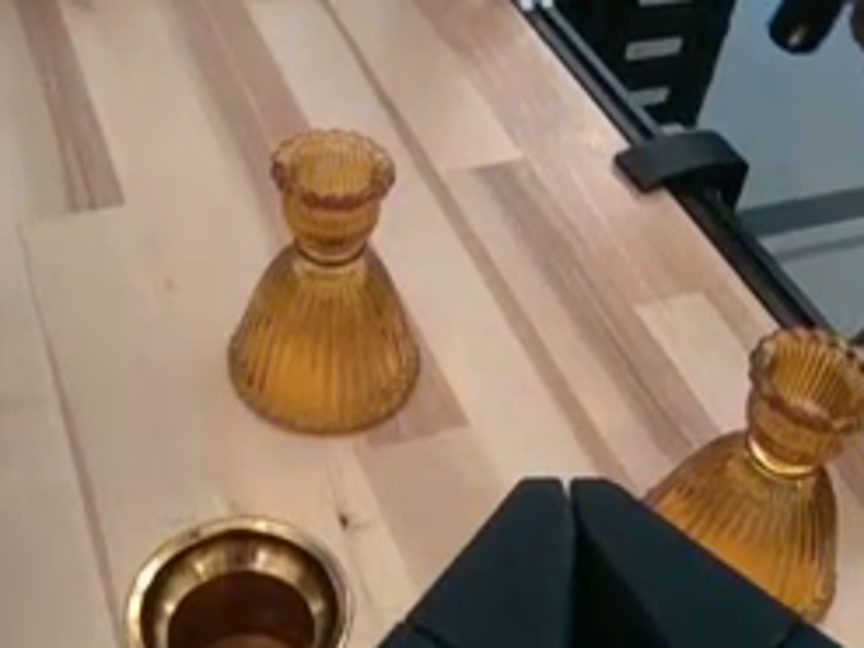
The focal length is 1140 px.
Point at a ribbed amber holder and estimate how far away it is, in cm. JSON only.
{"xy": [327, 362], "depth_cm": 42.8}
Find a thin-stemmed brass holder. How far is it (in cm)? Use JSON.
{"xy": [239, 611], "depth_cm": 18.5}
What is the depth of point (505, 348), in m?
0.48
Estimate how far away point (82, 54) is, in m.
0.60
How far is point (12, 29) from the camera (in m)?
0.60
